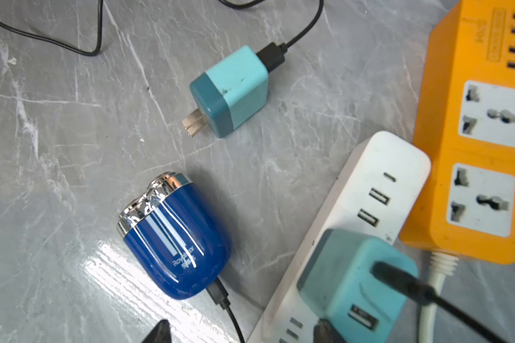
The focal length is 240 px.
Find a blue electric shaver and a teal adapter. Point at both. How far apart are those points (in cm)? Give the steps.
Blue electric shaver: at (173, 235), depth ≈ 14.1 cm
Teal adapter: at (352, 287), depth ≈ 9.8 cm
Gap in the image plane ≈ 8.7 cm
Depth gap = 14.1 - 9.8 = 4.3 cm
Distance = sqrt(gap in the image plane^2 + depth gap^2) = sqrt(8.7^2 + 4.3^2) = 9.7 cm
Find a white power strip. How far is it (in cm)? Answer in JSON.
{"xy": [379, 180], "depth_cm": 14.6}
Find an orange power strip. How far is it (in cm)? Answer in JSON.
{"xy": [478, 128], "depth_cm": 14.1}
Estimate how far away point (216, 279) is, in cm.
15.3
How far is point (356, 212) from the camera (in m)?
0.144
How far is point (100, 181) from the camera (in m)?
0.185
